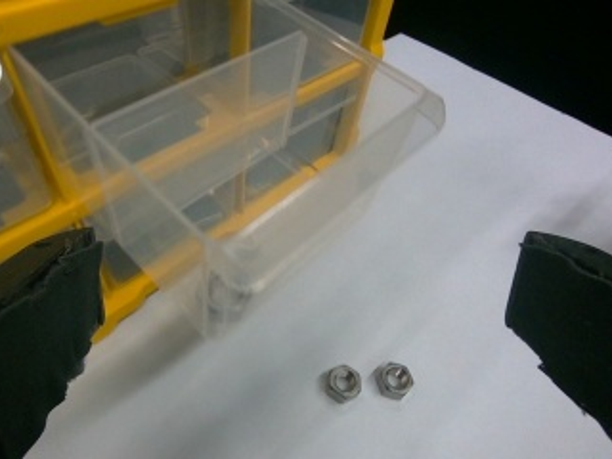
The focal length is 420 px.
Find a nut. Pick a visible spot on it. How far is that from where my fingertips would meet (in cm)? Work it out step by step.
Where the fingertips would meet: pixel (303, 253), depth ≈ 11.2 cm
Nut: pixel (343, 381), depth ≈ 27.8 cm
Forward = object depth − fingertip depth = 27.8 − 11.2 = 16.6 cm
Right of the fingertips ≈ 4.3 cm
Down from the fingertips ≈ 9.6 cm
Distance = √(forward² + right² + down²) = √(16.6² + 4.3² + 9.6²) = 19.7 cm
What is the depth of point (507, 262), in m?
0.35
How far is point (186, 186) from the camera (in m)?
0.21
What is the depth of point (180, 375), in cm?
27.4
